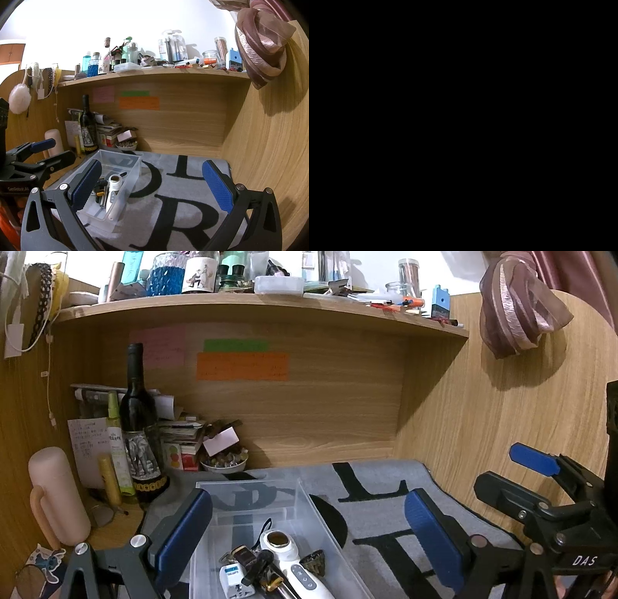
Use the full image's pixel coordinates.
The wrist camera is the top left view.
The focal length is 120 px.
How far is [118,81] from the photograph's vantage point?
0.451 m

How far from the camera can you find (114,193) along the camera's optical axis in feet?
0.907

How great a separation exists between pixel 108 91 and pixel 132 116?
196 millimetres

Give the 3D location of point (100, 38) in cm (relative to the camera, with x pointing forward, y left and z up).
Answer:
(54.0, 32.8, 53.8)

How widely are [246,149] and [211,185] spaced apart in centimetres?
29.6

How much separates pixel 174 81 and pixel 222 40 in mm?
291

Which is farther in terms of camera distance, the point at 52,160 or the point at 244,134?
the point at 244,134

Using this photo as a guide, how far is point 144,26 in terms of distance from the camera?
47.5cm

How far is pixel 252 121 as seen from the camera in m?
0.251

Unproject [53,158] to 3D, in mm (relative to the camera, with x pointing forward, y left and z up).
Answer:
(96, 113, -36)

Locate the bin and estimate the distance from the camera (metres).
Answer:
[133, 174], 0.324 metres

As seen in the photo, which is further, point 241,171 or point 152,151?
point 152,151

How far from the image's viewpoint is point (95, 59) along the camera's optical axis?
0.387m

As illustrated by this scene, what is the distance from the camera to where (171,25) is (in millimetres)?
446

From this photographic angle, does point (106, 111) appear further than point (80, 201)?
Yes

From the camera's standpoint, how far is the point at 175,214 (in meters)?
0.236

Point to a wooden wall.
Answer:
(271, 154)

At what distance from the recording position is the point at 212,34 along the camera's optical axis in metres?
0.414

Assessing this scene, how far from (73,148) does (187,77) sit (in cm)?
65.1
